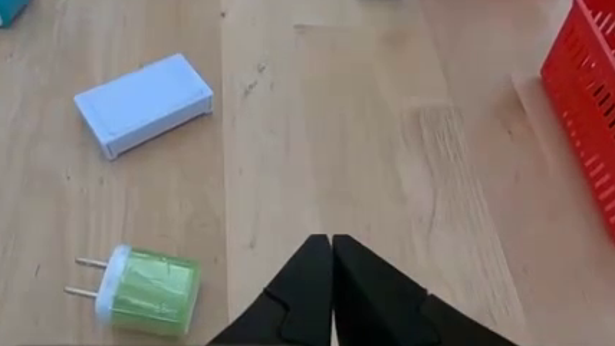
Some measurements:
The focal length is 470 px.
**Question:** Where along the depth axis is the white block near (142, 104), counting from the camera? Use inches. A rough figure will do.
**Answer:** 9 inches

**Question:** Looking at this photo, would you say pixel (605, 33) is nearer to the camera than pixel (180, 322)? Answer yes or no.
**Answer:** No

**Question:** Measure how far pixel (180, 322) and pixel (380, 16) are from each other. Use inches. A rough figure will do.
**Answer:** 9 inches

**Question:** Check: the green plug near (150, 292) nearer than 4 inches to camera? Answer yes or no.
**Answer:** No

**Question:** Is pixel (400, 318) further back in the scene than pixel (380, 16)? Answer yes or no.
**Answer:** No

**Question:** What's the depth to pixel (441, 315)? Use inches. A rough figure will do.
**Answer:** 3 inches

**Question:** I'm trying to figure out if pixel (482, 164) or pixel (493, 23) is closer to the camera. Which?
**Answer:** Pixel (482, 164)

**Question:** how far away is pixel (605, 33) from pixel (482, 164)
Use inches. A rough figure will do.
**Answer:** 5 inches

